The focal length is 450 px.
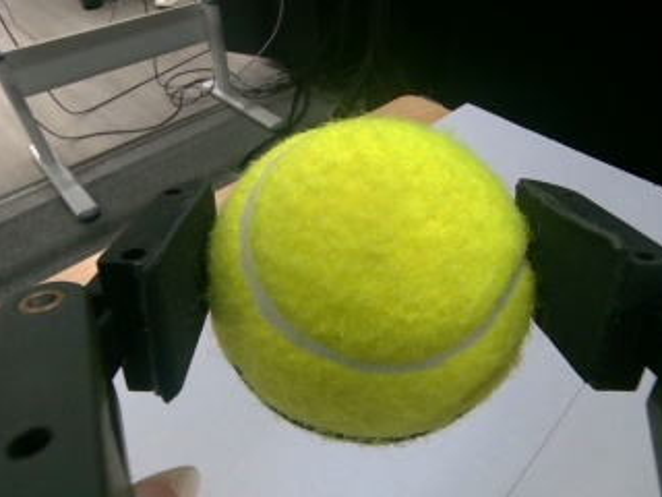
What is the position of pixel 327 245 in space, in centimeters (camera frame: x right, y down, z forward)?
(-0.1, -0.1, 8.3)

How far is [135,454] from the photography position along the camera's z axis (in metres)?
0.289

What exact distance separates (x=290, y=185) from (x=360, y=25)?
1.718 meters

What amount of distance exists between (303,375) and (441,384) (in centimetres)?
2.6

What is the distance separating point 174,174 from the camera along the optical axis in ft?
5.373

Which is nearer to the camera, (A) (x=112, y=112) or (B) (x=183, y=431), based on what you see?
(B) (x=183, y=431)

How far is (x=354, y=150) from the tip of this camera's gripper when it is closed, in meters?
0.031

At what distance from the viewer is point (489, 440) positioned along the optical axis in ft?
0.979

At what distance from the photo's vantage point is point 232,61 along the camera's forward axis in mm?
2293

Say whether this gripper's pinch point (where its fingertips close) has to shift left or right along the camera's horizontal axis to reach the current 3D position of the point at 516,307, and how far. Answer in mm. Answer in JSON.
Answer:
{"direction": "right", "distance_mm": 27}

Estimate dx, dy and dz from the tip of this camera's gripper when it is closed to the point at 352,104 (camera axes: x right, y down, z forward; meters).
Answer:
(0.070, -0.531, 1.539)

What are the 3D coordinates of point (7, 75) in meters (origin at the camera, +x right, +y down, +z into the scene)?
(-1.014, -0.541, 1.401)

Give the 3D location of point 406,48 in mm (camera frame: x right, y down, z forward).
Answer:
(258, -683, 1526)

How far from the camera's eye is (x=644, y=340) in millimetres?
80

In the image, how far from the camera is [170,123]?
1898 mm

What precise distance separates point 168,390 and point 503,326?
0.066 metres

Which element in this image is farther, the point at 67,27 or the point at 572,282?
the point at 67,27

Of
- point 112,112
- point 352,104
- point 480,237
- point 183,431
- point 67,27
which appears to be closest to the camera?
point 480,237

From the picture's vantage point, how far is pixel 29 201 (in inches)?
60.22

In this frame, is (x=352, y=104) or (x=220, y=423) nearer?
(x=220, y=423)

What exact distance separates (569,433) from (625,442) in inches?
1.43

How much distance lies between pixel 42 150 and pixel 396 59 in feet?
4.190

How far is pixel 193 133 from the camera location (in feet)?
6.053

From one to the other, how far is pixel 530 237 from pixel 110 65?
1877mm

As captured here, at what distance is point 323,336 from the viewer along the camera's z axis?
0.270 feet

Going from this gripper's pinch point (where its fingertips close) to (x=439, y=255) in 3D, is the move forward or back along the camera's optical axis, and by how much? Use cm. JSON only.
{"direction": "back", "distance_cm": 2.8}

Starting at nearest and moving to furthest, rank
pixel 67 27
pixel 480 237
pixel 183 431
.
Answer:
1. pixel 480 237
2. pixel 183 431
3. pixel 67 27
